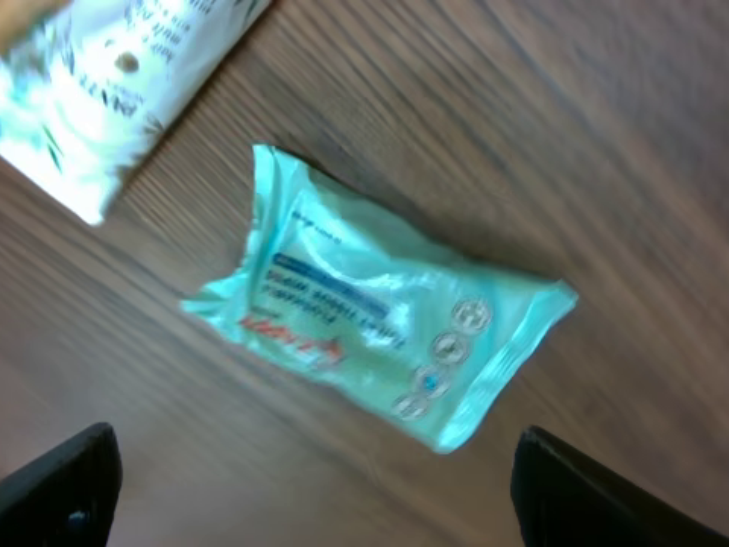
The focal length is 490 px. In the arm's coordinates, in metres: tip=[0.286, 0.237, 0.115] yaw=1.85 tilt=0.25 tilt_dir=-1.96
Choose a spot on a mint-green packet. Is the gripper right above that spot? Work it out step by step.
Mint-green packet: at (403, 324)
Where the gripper would land: (364, 296)
Error right in the image ≈ 0.015 m
Error up in the image ≈ -0.009 m
Image right, in the arm's axes = (cos(yaw), sin(yaw)) = (cos(1.85), sin(1.85)) = (-0.276, 0.961)
Image up, in the arm's axes = (-sin(yaw), cos(yaw)) = (-0.961, -0.276)
Move = error right * image right + error up * image up = 0.015 * (-0.276, 0.961) + (-0.009) * (-0.961, -0.276) = (0.005, 0.017) m
Goal = tip + move = (0.286, 0.237) + (0.005, 0.017) = (0.291, 0.254) m
Length of the move = sqrt(0.005^2 + 0.017^2) = 0.018 m
Lined up (within 0.02 m)? 0.018 < 0.02, so yes
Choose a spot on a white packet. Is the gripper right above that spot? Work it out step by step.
White packet: at (72, 105)
Where the gripper would land: (364, 296)
Error right in the image ≈ -0.106 m
Error up in the image ≈ 0.069 m
Image right, in the arm's axes = (cos(yaw), sin(yaw)) = (cos(1.85), sin(1.85)) = (-0.276, 0.961)
Image up, in the arm's axes = (-sin(yaw), cos(yaw)) = (-0.961, -0.276)
Move = error right * image right + error up * image up = -0.106 * (-0.276, 0.961) + 0.069 * (-0.961, -0.276) = (-0.037, -0.121) m
Goal = tip + move = (0.286, 0.237) + (-0.037, -0.121) = (0.249, 0.116) m
Length of the move = sqrt((-0.037)^2 + (-0.121)^2) = 0.127 m
Lined up (within 0.02 m)? 0.127 >= 0.02, so no
